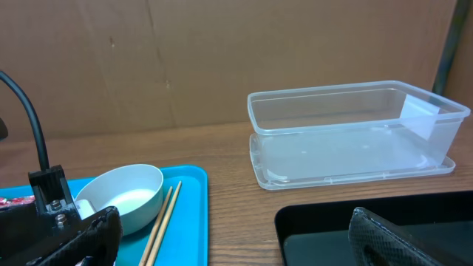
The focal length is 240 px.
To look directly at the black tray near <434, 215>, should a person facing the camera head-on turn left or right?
left
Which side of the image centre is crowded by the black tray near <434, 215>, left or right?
right
